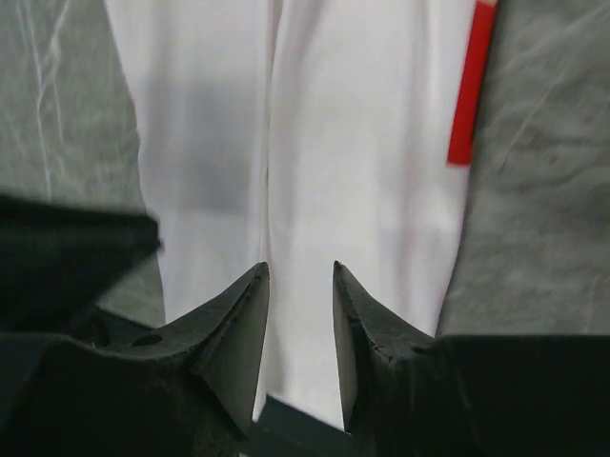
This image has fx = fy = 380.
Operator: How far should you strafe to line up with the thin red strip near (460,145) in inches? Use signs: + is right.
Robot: 2.9
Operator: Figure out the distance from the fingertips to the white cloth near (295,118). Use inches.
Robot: 4.2
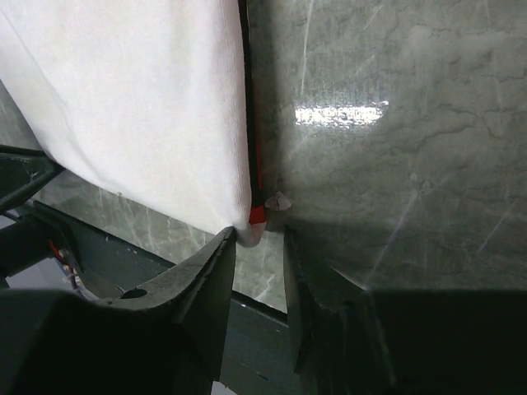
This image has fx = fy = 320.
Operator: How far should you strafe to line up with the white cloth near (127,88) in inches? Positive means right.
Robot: -2.6
